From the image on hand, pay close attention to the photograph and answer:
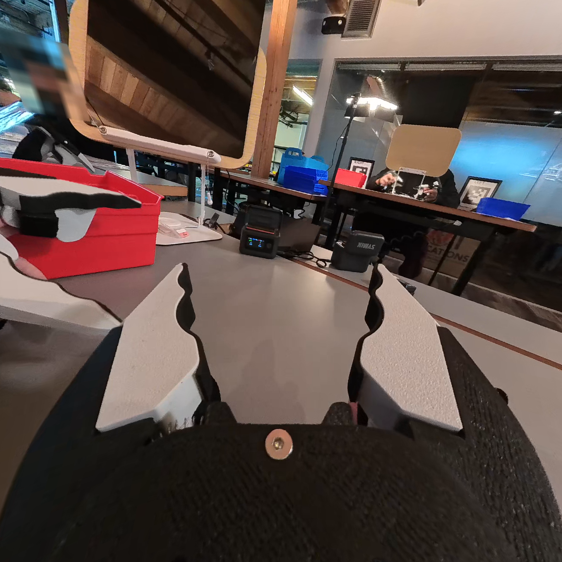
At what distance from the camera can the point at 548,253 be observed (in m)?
2.790

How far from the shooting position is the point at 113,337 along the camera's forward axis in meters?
0.082

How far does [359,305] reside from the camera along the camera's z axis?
373 mm

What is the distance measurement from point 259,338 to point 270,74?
316.1cm

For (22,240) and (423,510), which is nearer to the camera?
(423,510)

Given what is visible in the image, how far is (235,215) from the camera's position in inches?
110.92

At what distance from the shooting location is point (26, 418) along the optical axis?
14.4 centimetres

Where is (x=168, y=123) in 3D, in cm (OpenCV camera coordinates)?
(-21.1, -29.5, 44.3)

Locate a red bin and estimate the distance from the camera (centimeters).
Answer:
(106, 237), 28.9 centimeters

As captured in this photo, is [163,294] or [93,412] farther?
[163,294]

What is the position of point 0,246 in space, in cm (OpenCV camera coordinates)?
(-19.6, -2.4, 16.4)

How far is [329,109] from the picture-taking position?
3591 millimetres

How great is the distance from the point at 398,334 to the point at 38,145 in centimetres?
92.1

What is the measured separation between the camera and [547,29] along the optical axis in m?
2.311

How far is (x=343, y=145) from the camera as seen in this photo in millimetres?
1481

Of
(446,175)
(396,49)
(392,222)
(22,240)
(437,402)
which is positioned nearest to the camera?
(437,402)

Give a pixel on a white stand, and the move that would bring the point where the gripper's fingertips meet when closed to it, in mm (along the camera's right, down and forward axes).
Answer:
(158, 144), offset (-224, -236, 278)

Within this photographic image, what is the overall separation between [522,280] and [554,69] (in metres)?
2.239

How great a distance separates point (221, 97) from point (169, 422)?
55.0cm
